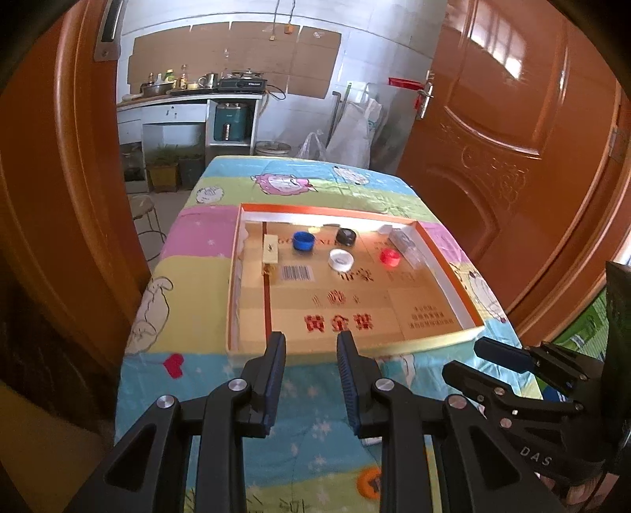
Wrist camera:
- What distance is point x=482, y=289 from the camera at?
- approx. 35.9 cm
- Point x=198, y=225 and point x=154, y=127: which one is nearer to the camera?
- point x=198, y=225
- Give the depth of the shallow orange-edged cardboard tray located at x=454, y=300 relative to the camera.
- approx. 30.6 cm
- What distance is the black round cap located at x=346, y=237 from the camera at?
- approx. 34.9 cm
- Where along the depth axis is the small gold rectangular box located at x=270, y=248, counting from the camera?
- approx. 28.6 cm
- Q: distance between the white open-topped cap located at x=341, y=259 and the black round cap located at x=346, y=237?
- approx. 6.0 cm
